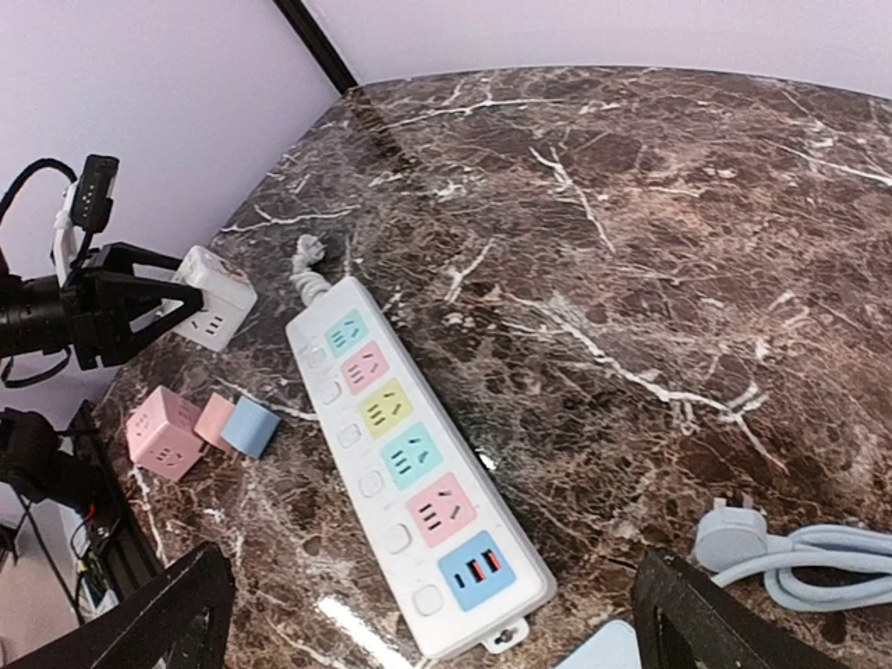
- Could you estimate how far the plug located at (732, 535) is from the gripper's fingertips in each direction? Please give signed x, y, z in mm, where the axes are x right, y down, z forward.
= 138, 40, 84
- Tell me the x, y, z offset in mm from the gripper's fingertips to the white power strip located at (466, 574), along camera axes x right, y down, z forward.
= 17, 73, 136
